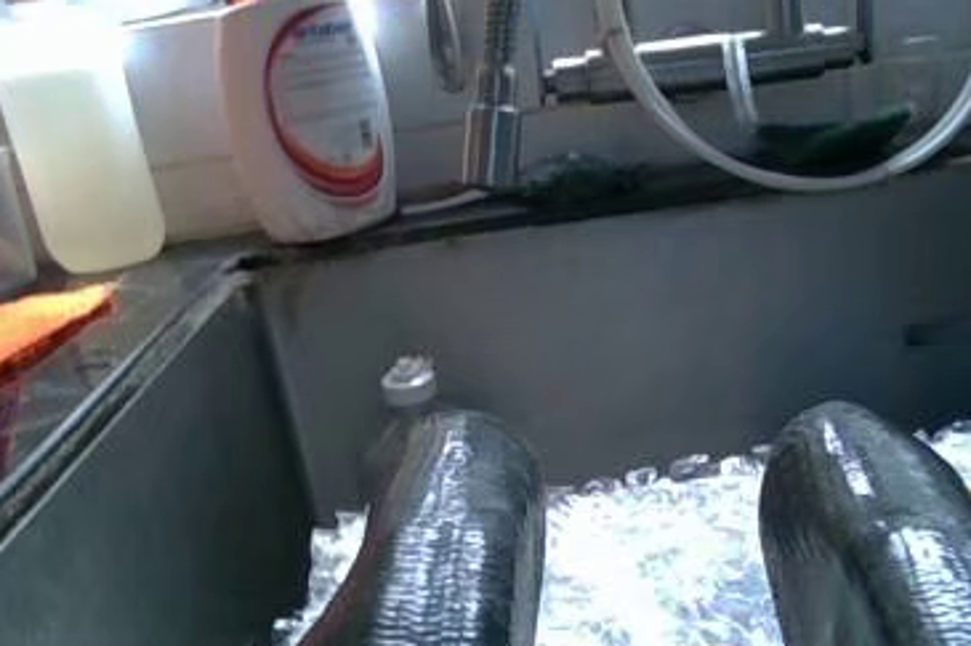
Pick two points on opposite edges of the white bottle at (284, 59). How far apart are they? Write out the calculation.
True size ≈ 8.2 cm
Edges: (220, 71), (369, 45)
Size in the image = √((369 - 220)² + (71 - 45)²) = 151 px
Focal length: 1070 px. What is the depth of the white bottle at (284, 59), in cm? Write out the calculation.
Depth = focal length × true size / size in the image = 1070 × 8.2 / 151 = 58.1 cm
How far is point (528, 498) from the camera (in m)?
0.091
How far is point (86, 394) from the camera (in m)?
0.412
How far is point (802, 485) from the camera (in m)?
0.087
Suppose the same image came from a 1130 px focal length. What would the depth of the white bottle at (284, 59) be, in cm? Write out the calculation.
Depth = focal length × true size / size in the image = 1130 × 8.2 / 151 = 61.4 cm
